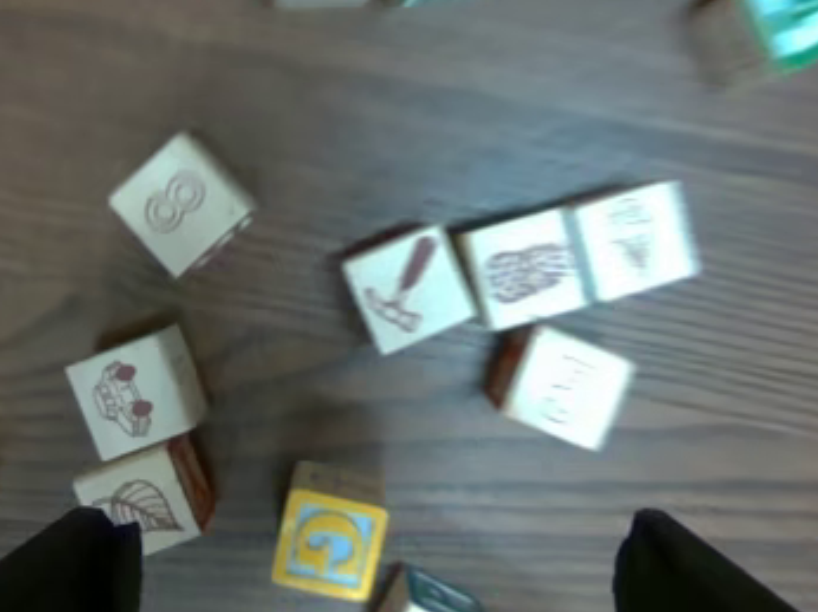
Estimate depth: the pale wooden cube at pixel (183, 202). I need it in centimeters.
22 cm

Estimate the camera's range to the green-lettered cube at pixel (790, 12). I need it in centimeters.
22 cm

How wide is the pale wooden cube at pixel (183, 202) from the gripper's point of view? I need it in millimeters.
33 mm

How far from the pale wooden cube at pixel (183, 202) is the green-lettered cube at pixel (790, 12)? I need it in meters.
0.19 m

